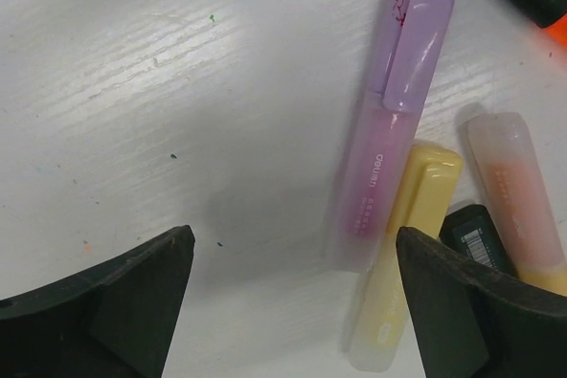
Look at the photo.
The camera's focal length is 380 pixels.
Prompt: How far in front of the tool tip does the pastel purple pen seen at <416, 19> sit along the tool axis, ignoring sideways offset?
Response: 51 millimetres.

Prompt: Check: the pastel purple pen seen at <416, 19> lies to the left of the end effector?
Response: No.

